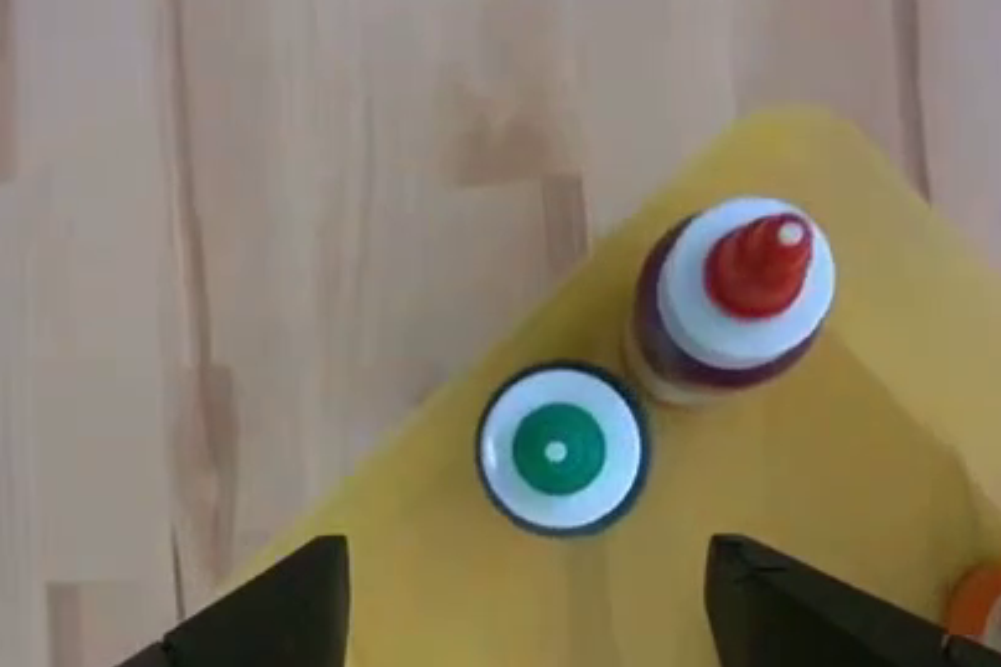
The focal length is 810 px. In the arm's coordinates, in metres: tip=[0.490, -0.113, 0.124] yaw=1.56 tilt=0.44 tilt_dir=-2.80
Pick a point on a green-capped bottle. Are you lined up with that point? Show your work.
Green-capped bottle: at (561, 452)
Spot straight below the gripper: (560, 557)
Error right in the picture ≈ 0.001 m
Error up in the picture ≈ 0.019 m
Picture right, in the arm's axes = (cos(yaw), sin(yaw)) = (cos(1.56), sin(1.56)) = (0.011, 1.000)
Picture up, in the arm's axes = (-sin(yaw), cos(yaw)) = (-1.000, 0.011)
Move = error right × picture right + error up × picture up = 0.001 × (0.011, 1.000) + 0.019 × (-1.000, 0.011) = (-0.019, 0.001) m
New position = tip + move = (0.490, -0.113) + (-0.019, 0.001) = (0.471, -0.112) m
Distance to move = √((-0.019)² + 0.001²) = 0.019 m
Lined up (within 0.02 m)? 0.019 < 0.02, so yes
